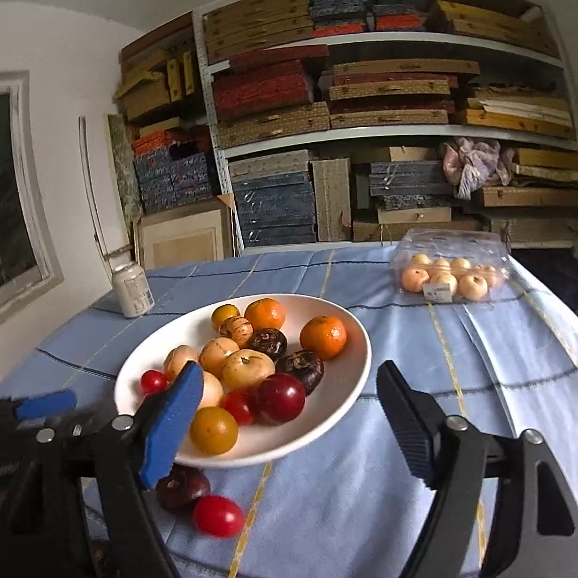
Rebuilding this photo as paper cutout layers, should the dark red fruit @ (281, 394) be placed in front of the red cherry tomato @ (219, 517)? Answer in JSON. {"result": "no"}
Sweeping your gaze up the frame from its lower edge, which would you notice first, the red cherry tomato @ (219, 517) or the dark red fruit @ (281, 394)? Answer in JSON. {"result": "the red cherry tomato"}
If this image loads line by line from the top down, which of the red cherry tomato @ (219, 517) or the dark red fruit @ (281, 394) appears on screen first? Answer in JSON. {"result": "the dark red fruit"}
